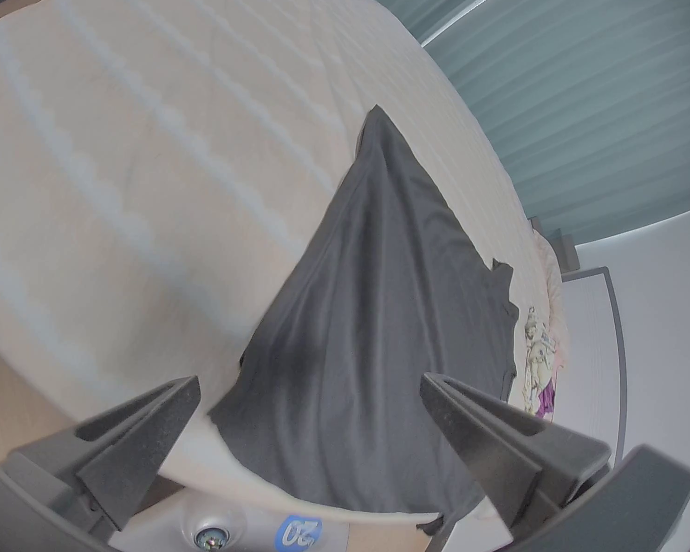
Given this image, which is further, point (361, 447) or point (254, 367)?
point (361, 447)

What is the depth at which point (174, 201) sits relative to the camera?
126 millimetres

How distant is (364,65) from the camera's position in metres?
0.349

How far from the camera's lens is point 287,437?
0.144 m

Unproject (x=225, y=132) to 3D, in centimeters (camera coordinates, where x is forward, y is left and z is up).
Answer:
(15.8, 9.2, 11.5)

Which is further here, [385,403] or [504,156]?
[504,156]

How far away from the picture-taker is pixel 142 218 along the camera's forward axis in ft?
0.363

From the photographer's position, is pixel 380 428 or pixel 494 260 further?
pixel 494 260

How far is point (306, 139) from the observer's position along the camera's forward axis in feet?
0.699

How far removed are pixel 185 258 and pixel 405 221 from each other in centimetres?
23.4

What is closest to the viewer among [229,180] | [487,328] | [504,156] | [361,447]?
[229,180]

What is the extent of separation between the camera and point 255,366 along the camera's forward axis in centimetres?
14.1

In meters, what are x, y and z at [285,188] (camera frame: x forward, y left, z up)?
(0.186, 0.048, 0.072)

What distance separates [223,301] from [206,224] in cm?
5.2

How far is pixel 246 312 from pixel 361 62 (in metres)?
0.466

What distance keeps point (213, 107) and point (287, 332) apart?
0.625 ft

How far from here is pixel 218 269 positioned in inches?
5.50

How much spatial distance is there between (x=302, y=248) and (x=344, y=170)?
0.107 m

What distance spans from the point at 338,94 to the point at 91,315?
34.3 centimetres

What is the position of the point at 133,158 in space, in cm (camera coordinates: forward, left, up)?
(10.8, 13.5, 7.6)

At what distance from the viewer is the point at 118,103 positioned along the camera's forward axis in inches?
3.94

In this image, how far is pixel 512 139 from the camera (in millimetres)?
1226

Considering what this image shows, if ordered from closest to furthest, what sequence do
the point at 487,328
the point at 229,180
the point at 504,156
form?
the point at 229,180 → the point at 487,328 → the point at 504,156
